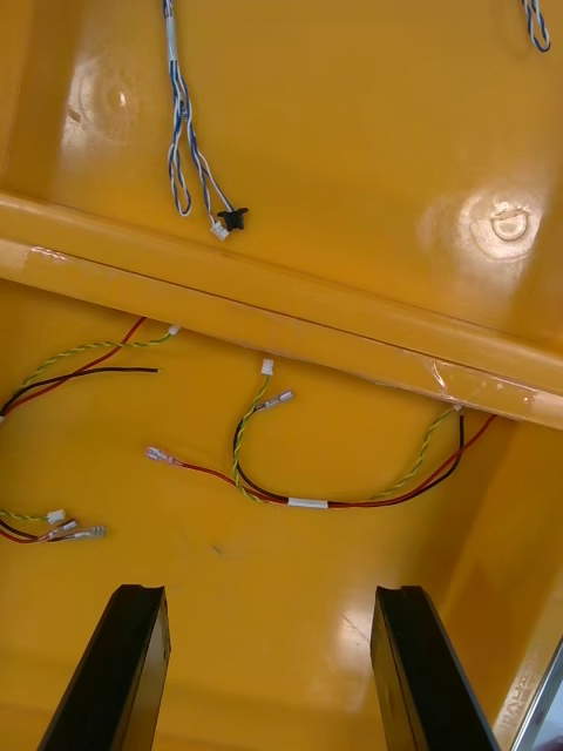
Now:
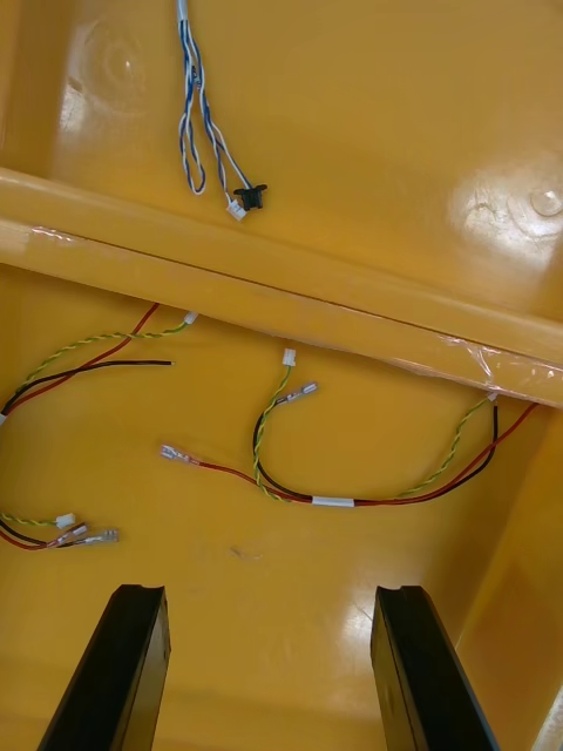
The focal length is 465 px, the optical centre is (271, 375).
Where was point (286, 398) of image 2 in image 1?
[264, 405]
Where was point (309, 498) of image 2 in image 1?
[285, 499]
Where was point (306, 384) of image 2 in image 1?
[283, 392]
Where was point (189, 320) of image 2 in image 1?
[172, 332]
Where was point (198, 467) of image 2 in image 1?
[181, 468]
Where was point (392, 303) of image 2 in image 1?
[354, 319]
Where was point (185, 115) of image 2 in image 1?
[173, 145]
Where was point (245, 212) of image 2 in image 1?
[228, 233]
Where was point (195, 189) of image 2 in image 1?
[182, 211]
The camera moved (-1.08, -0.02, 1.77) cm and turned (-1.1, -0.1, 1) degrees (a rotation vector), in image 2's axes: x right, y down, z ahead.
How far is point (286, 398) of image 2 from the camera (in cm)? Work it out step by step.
Match in image 1: (264, 405)
Lens distortion: small
With the camera's turn undone = (264, 405) rotated by (1.1, 0.1, -1) degrees = (265, 396)
Disparity in x = 265 − 286 = -21 px
Pixels from centre = 265 − 271 = -6 px
Depth = (focal length × move right − pixels from centre × move ahead) / disparity = (465 × (-1.08) − (-6) × 1.77) / (-21) = (-502.2 − (-10.62)) / (-21) = -491.58 / (-21) = 23.4 cm
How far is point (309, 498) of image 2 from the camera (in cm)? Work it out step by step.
Match in image 1: (285, 499)
Lens distortion: small
With the camera's turn undone = (285, 499) rotated by (1.1, 0.1, -1) degrees = (288, 489)
Disparity in x = 288 − 309 = -21 px
Pixels from centre = 288 − 271 = 17 px
Depth = (focal length × move right − pixels from centre × move ahead) / disparity = (465 × (-1.08) − 17 × 1.77) / (-21) = (-502.2 − 30.09) / (-21) = -532.29 / (-21) = 25.3 cm
